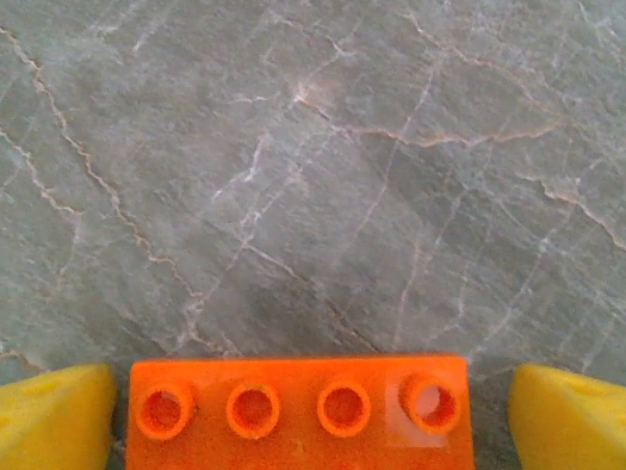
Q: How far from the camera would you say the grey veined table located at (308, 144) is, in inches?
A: 4.2 in
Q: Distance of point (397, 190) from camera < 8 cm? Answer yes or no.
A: no
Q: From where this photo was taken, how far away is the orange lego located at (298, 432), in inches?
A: 3.4 in
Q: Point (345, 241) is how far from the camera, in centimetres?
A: 10.2 cm
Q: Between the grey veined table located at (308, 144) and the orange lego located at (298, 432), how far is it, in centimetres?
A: 6.0 cm
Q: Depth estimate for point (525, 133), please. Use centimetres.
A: 10.6 cm
